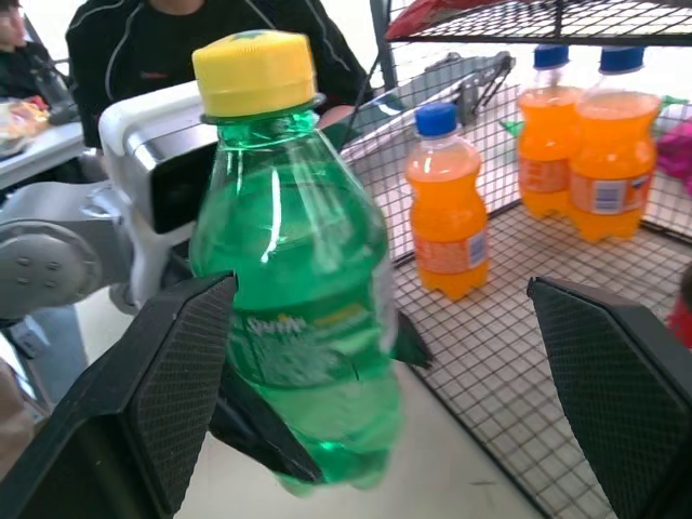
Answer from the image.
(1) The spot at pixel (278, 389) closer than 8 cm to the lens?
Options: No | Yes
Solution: No
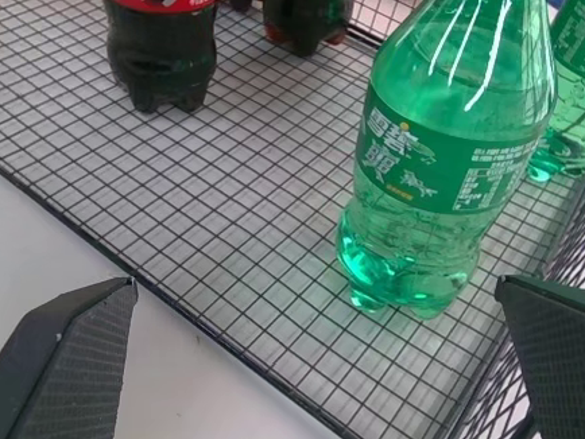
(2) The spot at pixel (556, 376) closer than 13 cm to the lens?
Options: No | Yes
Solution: Yes
